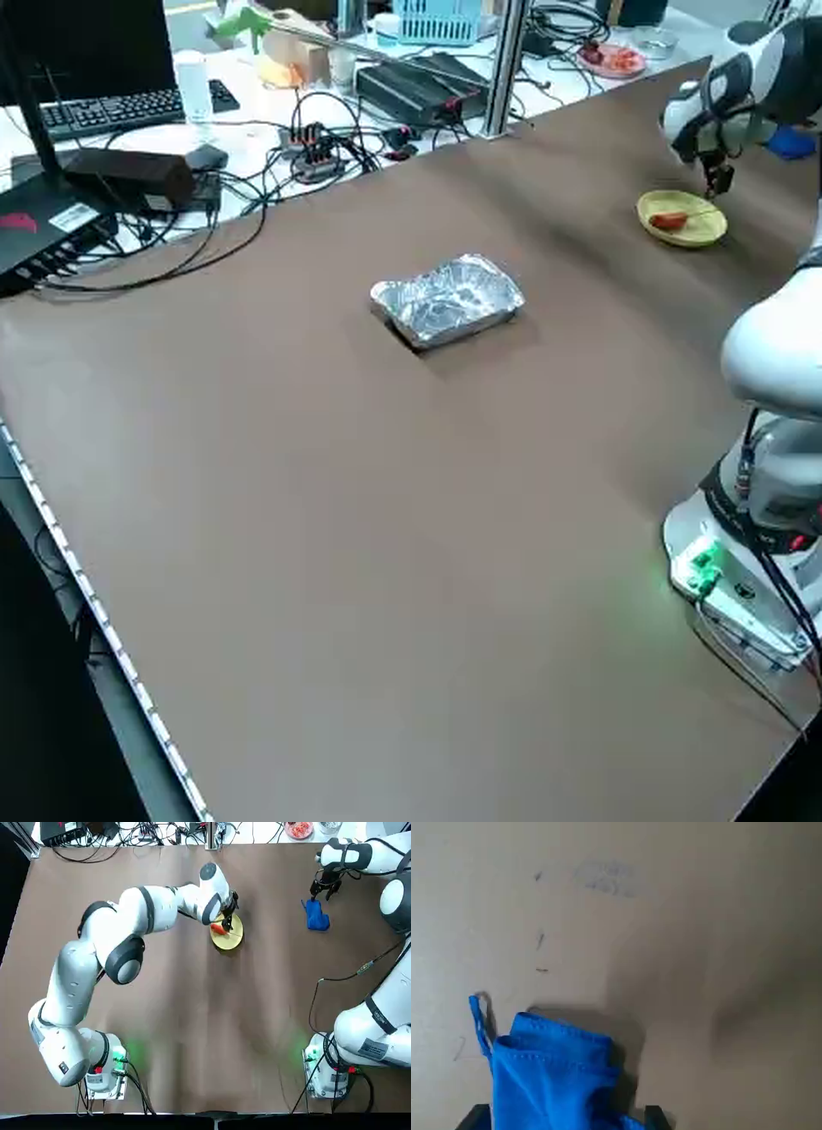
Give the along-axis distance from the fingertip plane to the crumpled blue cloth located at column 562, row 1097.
Approx. 2.3 centimetres
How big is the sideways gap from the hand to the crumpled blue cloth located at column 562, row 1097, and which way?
Left: 0.6 centimetres
